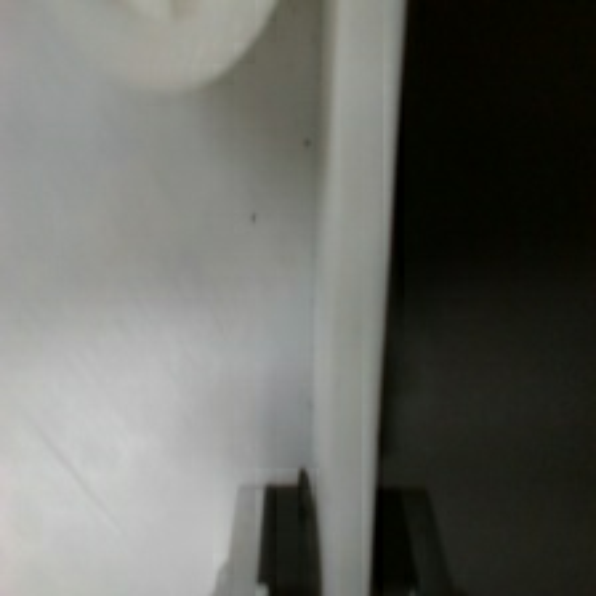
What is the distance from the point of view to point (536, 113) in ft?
0.251

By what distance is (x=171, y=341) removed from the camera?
0.067 meters

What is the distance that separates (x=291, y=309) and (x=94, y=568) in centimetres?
4.5

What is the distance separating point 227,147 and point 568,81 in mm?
61

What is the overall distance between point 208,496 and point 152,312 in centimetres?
2.1

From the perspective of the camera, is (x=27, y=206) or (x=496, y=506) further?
(x=496, y=506)

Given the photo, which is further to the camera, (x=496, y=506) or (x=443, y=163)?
(x=496, y=506)

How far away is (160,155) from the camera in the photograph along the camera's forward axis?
61 millimetres

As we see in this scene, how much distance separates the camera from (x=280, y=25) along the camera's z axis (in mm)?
61

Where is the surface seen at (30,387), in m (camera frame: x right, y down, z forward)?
(-0.045, 0.009, 0.069)

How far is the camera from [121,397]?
6.9cm

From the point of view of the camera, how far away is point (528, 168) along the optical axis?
3.11 inches

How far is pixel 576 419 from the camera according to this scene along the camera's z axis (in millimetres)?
91

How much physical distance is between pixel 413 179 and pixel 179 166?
0.113 ft

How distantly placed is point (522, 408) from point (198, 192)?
7.2 cm

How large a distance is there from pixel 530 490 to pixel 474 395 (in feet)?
0.089

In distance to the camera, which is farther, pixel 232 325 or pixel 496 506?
pixel 496 506

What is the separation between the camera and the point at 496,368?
0.088m

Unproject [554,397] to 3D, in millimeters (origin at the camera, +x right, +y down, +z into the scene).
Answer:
(54, 12, 90)

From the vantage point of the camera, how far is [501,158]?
7.8cm

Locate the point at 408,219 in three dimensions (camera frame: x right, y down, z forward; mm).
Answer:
(16, -6, 65)
